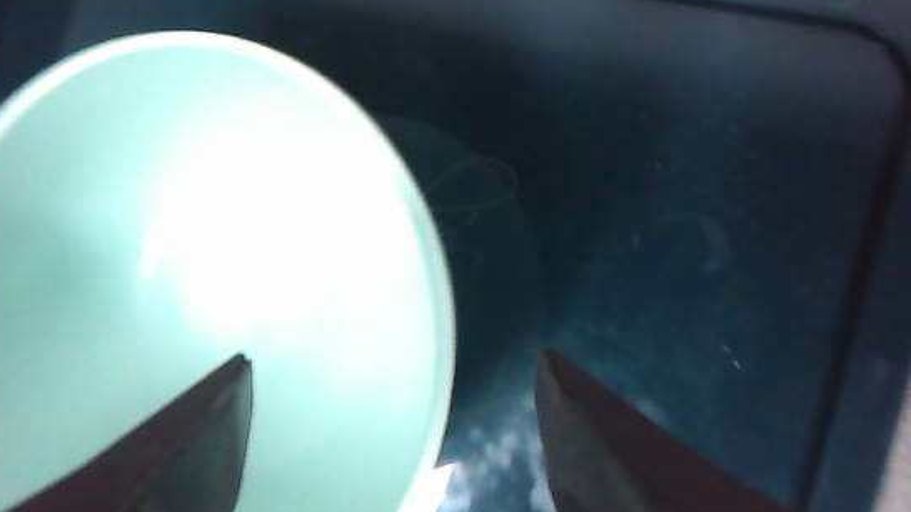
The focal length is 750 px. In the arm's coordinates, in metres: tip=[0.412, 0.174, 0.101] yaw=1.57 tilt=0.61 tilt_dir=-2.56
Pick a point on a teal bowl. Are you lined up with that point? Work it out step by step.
Teal bowl: at (179, 202)
Spot straight below the gripper: (426, 368)
Gap right in the picture ≈ -0.081 m
Gap up in the picture ≈ 0.038 m
Picture right, in the arm's axes = (cos(yaw), sin(yaw)) = (cos(1.57), sin(1.57)) = (0.001, 1.000)
Picture up, in the arm's axes = (-sin(yaw), cos(yaw)) = (-1.000, 0.001)
Move = gap right · picture right + gap up · picture up = -0.081 · (0.001, 1.000) + 0.038 · (-1.000, 0.001) = (-0.038, -0.081) m
Target = tip + move = (0.412, 0.174) + (-0.038, -0.081) = (0.374, 0.093) m
Distance to move = √((-0.038)² + (-0.081)²) = 0.089 m
Lined up (within 0.02 m)? 0.089 ≥ 0.02, so no
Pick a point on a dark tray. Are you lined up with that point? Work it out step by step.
Dark tray: at (653, 140)
Spot straight below the gripper: (426, 368)
Gap right in the picture ≈ 0.039 m
Gap up in the picture ≈ 0.050 m
Picture right, in the arm's axes = (cos(yaw), sin(yaw)) = (cos(1.57), sin(1.57)) = (0.001, 1.000)
Picture up, in the arm's axes = (-sin(yaw), cos(yaw)) = (-1.000, 0.001)
Move = gap right · picture right + gap up · picture up = 0.039 · (0.001, 1.000) + 0.050 · (-1.000, 0.001) = (-0.050, 0.039) m
Target = tip + move = (0.412, 0.174) + (-0.050, 0.039) = (0.362, 0.213) m
Distance to move = √((-0.050)² + 0.039²) = 0.063 m
Lined up (within 0.02 m)? 0.063 ≥ 0.02, so no
